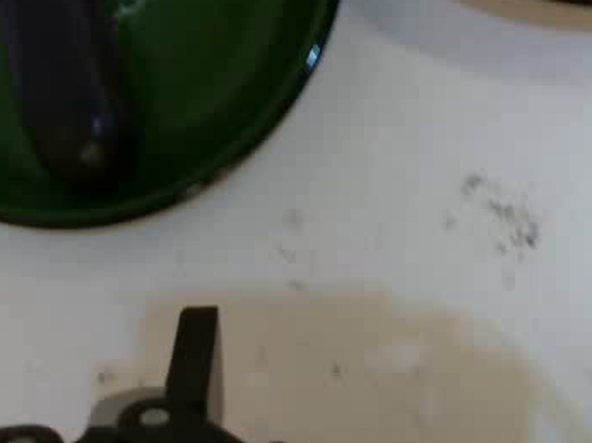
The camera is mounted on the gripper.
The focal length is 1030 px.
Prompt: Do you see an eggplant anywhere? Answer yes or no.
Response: Yes.

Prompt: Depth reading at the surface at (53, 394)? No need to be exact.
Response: It's roughly 17 inches from the lens.

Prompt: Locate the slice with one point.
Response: I don't see any slice in this image.

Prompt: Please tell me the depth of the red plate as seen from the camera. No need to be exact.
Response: No red plate in view, so I can't say.

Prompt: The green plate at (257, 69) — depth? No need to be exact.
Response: Roughly 16 inches.

